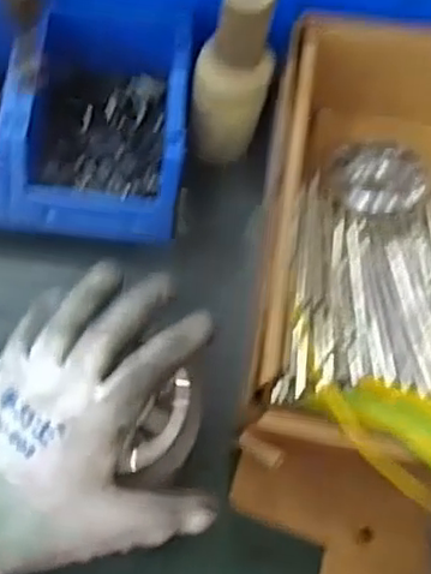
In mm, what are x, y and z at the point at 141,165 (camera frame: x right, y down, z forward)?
(-54, -87, 553)

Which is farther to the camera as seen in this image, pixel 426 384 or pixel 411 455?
pixel 426 384

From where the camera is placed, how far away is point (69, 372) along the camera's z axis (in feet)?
1.236

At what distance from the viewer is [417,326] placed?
50.0 centimetres

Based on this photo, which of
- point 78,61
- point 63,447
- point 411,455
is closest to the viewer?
point 63,447

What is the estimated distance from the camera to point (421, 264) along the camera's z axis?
1.701ft

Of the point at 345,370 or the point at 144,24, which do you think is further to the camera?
the point at 144,24

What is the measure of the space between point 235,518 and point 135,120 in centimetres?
28.5

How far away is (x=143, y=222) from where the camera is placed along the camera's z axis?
0.506 m

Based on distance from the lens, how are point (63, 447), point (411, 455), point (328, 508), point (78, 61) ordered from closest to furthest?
point (63, 447) → point (411, 455) → point (328, 508) → point (78, 61)

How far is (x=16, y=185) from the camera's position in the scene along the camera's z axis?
485 millimetres

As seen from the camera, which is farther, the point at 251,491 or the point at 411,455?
the point at 251,491

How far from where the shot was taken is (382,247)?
1.710 ft

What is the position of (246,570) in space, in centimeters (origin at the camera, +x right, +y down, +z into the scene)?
(1.7, 16.7, 46.5)

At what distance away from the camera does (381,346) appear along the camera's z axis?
0.490 metres

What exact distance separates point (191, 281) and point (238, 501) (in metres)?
0.146

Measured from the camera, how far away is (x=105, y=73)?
566 millimetres

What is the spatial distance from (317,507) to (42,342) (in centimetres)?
19.3

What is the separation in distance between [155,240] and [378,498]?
20.5 cm

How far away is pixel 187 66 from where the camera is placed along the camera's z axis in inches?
19.92

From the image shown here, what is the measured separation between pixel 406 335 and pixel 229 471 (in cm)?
13.6

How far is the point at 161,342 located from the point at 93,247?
18.0 centimetres

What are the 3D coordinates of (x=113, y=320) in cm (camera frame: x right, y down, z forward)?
(-5.2, 1.7, 39.3)
